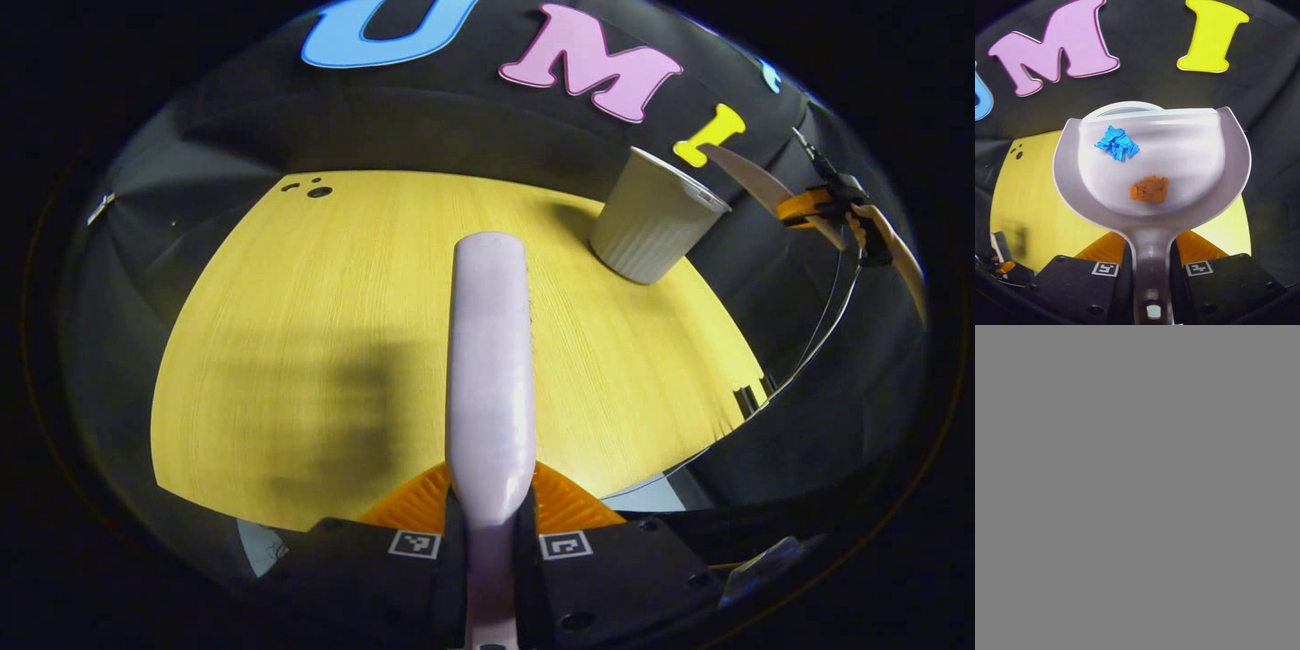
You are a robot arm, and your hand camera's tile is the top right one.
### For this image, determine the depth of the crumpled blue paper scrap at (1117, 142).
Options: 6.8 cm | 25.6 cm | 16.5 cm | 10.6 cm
16.5 cm

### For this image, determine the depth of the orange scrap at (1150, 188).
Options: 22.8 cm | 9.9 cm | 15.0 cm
15.0 cm

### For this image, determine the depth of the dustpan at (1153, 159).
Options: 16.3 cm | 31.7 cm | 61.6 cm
16.3 cm

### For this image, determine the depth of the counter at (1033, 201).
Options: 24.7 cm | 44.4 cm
44.4 cm

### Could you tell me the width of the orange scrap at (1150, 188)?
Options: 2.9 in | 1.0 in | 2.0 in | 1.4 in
1.4 in

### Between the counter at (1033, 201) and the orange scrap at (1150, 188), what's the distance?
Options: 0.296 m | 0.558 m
0.558 m

